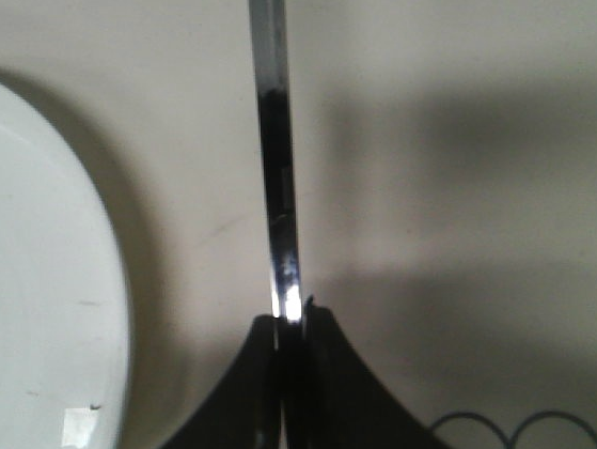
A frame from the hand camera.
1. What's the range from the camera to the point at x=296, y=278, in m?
It's 0.102 meters away.
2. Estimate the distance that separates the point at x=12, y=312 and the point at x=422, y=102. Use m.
Approximately 0.141 meters.
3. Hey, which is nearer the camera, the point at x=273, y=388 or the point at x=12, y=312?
Closer: the point at x=273, y=388
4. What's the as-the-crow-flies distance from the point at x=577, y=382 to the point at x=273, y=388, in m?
approx 0.092 meters
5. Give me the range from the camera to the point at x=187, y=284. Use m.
Roughly 0.157 meters.
